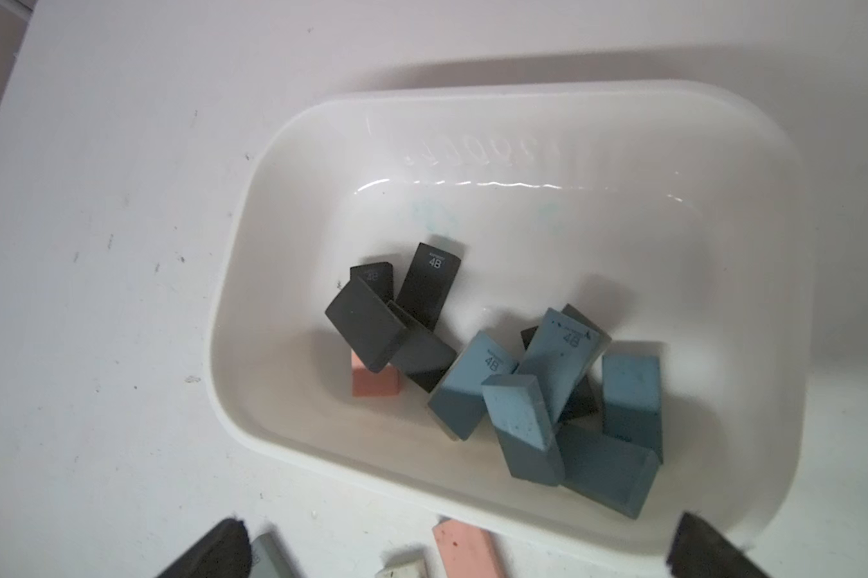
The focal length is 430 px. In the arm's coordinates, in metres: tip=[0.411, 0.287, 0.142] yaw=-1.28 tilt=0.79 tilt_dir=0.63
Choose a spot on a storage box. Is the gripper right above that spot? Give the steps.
Storage box: pixel (251, 286)
Where the gripper would land: (531, 484)
Error right in the picture ≈ -0.141 m
Error up in the picture ≈ 0.086 m
Picture right, in the arm's axes = (cos(yaw), sin(yaw)) = (cos(-1.28), sin(-1.28)) = (0.287, -0.958)
Picture up, in the arm's axes = (-sin(yaw), cos(yaw)) = (0.958, 0.287)
Move = error right * picture right + error up * picture up = -0.141 * (0.287, -0.958) + 0.086 * (0.958, 0.287) = (0.042, 0.160) m
Goal = tip + move = (0.411, 0.287) + (0.042, 0.160) = (0.453, 0.447) m
Length of the move = sqrt(0.042^2 + 0.160^2) = 0.165 m
Lined up (within 0.02 m)? 0.165 >= 0.02, so no
